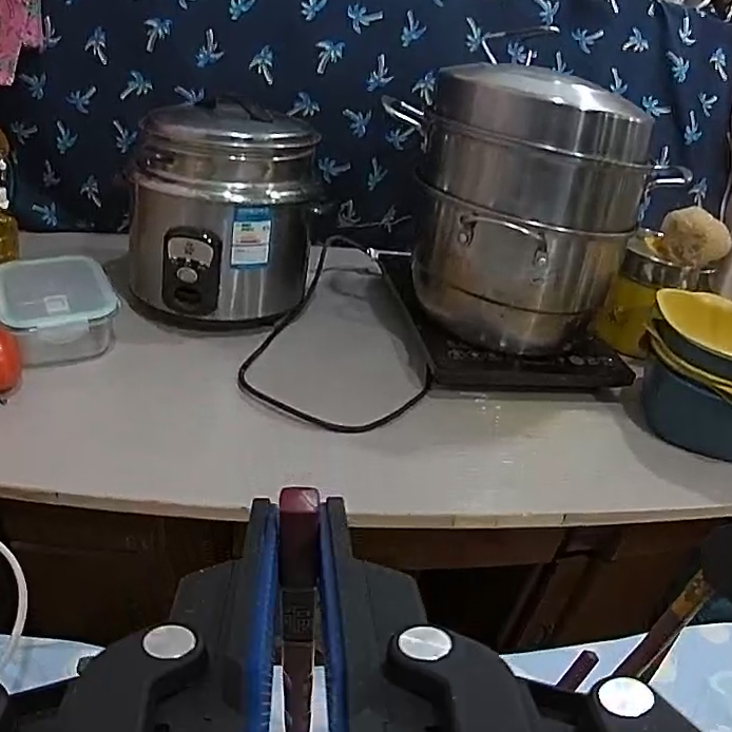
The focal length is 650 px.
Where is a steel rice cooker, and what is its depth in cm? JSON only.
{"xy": [223, 174], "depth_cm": 73.6}
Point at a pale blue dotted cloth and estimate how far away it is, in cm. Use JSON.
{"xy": [727, 674], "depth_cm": 42.2}
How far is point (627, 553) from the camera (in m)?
0.787
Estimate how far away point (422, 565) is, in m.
0.751
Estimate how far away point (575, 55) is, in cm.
91.8
